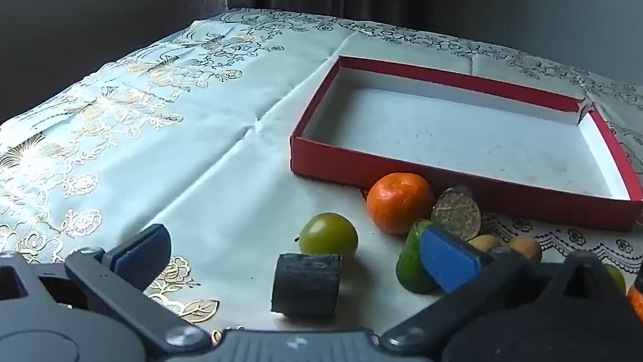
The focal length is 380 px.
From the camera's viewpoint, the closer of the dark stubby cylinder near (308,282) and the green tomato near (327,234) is the dark stubby cylinder.
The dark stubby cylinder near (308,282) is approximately 33 mm in width.
